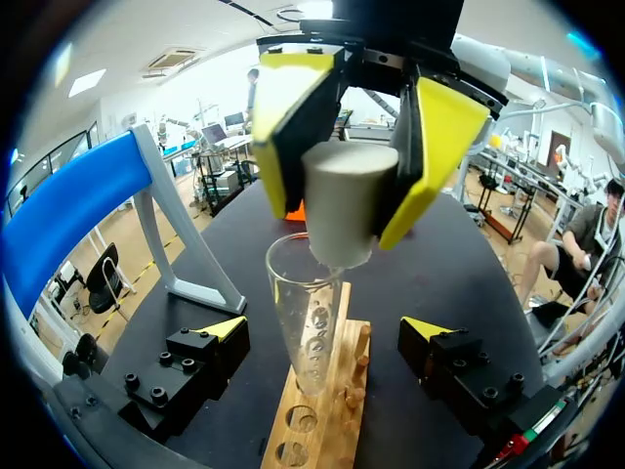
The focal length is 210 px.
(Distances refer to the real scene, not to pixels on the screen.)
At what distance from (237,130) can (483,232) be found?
545.2 cm

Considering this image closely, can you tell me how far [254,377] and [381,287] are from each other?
0.22 metres

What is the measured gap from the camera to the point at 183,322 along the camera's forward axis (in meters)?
0.25

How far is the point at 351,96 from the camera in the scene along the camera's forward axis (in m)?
3.89

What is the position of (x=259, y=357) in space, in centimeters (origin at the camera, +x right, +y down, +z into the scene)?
(-7.8, 13.8, 22.0)

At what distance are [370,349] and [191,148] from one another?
3.24m

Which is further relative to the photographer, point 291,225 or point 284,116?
point 291,225

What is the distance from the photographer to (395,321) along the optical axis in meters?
0.26

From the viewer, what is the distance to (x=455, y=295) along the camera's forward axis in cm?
28.0

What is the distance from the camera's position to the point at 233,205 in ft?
1.77

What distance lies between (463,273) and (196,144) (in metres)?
2.99

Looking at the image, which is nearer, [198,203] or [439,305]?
[439,305]

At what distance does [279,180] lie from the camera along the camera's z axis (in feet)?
0.22

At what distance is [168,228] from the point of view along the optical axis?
1961 millimetres

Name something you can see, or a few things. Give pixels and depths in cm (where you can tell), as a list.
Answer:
- wooden rack (322,401): 11.5 cm
- grey stopper (337,195)
- clear test tube (301,294)

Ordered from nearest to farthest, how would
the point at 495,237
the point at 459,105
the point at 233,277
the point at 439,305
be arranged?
the point at 459,105 → the point at 439,305 → the point at 233,277 → the point at 495,237

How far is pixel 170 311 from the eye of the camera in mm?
263

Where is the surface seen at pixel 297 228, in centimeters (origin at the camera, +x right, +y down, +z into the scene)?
(-5.3, -3.5, 43.7)
